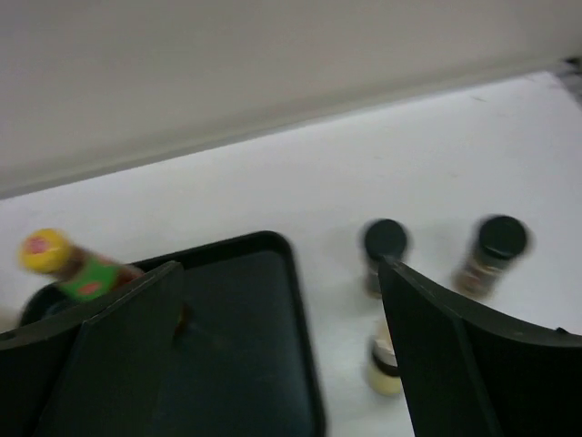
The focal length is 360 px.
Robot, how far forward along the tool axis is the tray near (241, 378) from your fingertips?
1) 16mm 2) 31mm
2
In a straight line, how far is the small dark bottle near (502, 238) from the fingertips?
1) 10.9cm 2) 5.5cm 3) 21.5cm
3
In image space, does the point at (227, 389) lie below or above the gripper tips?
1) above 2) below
2
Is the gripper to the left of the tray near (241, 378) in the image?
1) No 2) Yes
1
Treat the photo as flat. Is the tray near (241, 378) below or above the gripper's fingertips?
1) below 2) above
1
